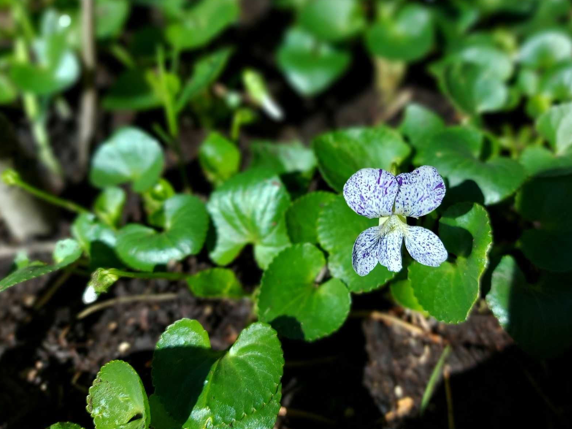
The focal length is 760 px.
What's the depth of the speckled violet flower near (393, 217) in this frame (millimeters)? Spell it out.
one hundred eighty-one millimetres
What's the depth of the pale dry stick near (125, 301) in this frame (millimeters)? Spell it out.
two hundred twenty-four millimetres
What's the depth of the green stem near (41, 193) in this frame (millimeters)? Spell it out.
two hundred twenty millimetres
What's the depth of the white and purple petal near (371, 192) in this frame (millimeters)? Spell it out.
one hundred seventy-three millimetres
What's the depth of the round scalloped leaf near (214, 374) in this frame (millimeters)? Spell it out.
one hundred eighty millimetres
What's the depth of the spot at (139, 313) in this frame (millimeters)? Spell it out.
two hundred twenty-one millimetres
